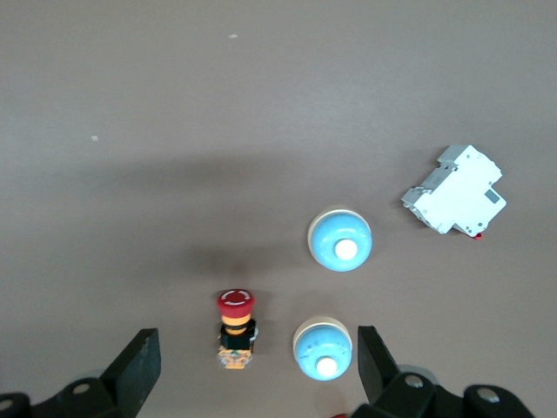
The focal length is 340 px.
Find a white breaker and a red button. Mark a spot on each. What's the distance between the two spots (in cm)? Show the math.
White breaker: pixel (457, 198), depth ≈ 30.8 cm
Red button: pixel (235, 304), depth ≈ 33.6 cm
Gap in the image plane ≈ 23.3 cm
Depth gap = 33.6 − 30.8 = 2.8 cm
Total distance = √(gap in the image plane² + depth gap²) = √(23.3² + 2.8²) = 23.5 cm
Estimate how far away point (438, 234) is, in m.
0.352
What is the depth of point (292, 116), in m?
0.327
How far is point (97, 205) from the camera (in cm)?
34.4
